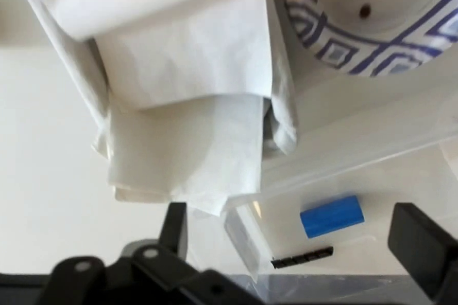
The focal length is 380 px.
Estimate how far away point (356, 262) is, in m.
0.453
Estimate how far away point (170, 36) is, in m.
0.255
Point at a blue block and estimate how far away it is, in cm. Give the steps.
Position in the image: (333, 216)
Edges: (303, 225), (360, 208)
Size in pixels = sqrt((360 - 303)^2 + (225 - 208)^2) = 59 px
True size ≈ 6.3 cm
Distance from the camera = focal length * true size / size in pixels = 380 * 6.3 / 59 = 40.6 cm
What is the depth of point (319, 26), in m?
0.293
